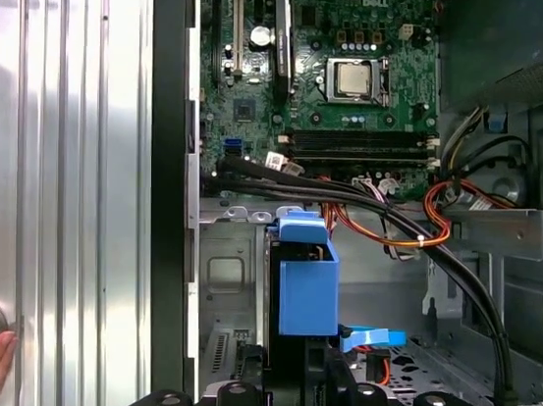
**Can you tell if the spot at pixel (469, 303) is closer to the camera than the spot at pixel (531, 371)? Answer yes or no.**
No

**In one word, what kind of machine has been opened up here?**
Computer

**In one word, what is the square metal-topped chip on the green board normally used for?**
Computing

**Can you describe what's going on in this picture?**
An opened desktop computer is seen from above, with a green circuit board at the top and bundles of black and coloured cables running across the case. A gripper with a blue part reaches in from the bottom of the view. Along the left is a ridged, shiny metallic surface, with a bit of a person's hand at the edge.

**Where along the depth axis is the point seen at (306, 287), counting from the camera (centimeters)?**
13.0

